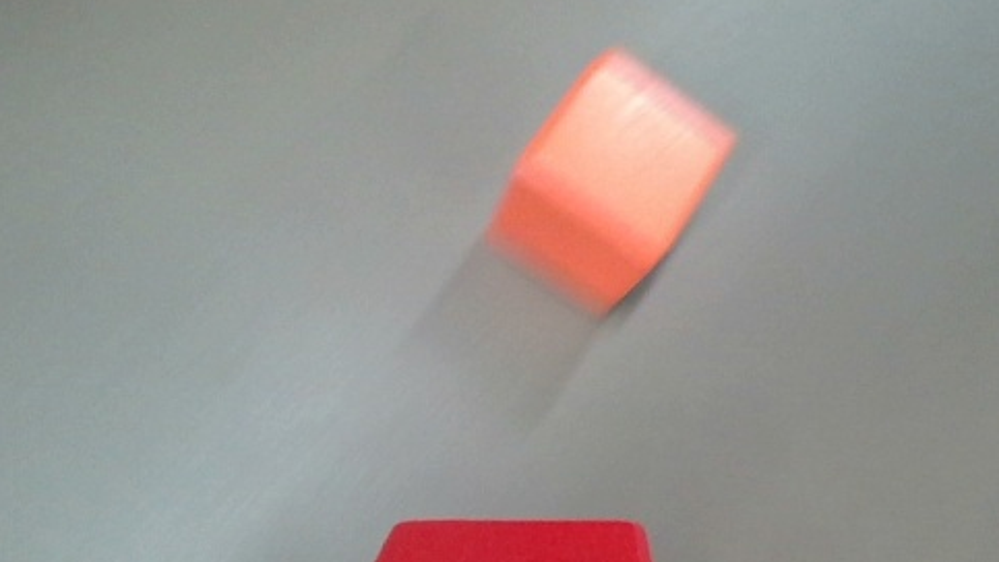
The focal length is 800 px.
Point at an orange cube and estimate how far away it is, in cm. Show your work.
Pixel: (611, 180)
Endpoints: (538, 132), (680, 232)
Size in pixels = √((680 − 538)² + (232 − 132)²) = 174 px
Actual size ≈ 4.9 cm
Depth = focal length × actual size / size in pixels = 800 × 4.9 / 174 = 22.5 cm
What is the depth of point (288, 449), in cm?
22.8
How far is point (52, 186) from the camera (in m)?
0.23
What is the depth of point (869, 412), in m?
0.29
